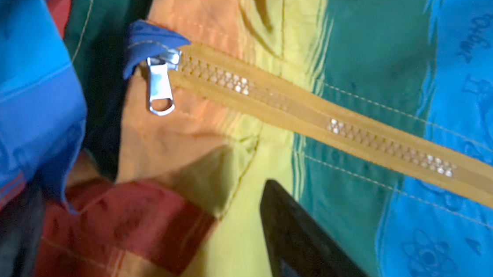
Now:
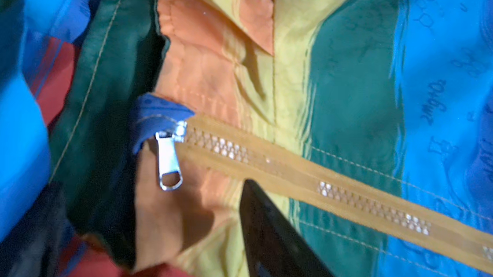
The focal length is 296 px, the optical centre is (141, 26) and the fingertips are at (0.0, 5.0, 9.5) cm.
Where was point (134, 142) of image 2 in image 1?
[124, 67]
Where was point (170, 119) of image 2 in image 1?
[162, 46]
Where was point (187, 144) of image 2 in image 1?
[182, 73]
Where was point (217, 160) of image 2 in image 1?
[214, 90]
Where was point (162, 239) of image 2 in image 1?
[148, 158]
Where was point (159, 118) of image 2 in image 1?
[150, 43]
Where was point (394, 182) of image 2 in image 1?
[417, 123]
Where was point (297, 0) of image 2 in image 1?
out of view
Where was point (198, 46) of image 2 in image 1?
out of view
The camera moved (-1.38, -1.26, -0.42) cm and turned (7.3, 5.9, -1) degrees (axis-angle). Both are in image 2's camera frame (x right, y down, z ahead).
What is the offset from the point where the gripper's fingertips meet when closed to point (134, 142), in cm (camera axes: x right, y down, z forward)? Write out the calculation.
Same point in image 1: (124, 67)
Lens distortion: small
With the camera's turn undone = (124, 67) rotated by (-7.3, -5.9, 1) degrees = (91, 107)
Disparity in x = 91 - 134 = -43 px
Pixels from centre = 91 - 141 = -50 px
Depth = (focal length * move right - pixels from centre * move ahead) / disparity = (296 * (-1.38) - (-50) * (-0.42)) / (-43) = (-408.48 - 21) / (-43) = -429.48 / (-43) = 10.0 cm
Right of the camera ≈ -0.3 cm
Down from the camera ≈ 3.7 cm
Offset = (right, down, depth) - fingertips = (-0.3, 3.7, 10.0) - (0.0, 5.0, 9.5) = (-0.3, -1.3, 0.5) cm
Between the fingers? maybe
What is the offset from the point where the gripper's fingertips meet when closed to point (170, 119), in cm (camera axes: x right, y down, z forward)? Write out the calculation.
Same point in image 1: (162, 46)
Lens distortion: small
With the camera's turn undone = (162, 46) rotated by (-7.3, -5.9, 1) degrees = (131, 84)
Disparity in x = 131 - 170 = -39 px
Pixels from centre = 131 - 141 = -10 px
Depth = (focal length * move right - pixels from centre * move ahead) / disparity = (296 * (-1.38) - (-10) * (-0.42)) / (-39) = (-408.48 - 4.2) / (-39) = -412.68 / (-39) = 10.6 cm
Right of the camera ≈ 1.0 cm
Down from the camera ≈ 3.1 cm
Offset = (right, down, depth) - fingertips = (1.0, 3.1, 10.6) - (0.0, 5.0, 9.5) = (1.0, -1.9, 1.1) cm
Between the fingers? no
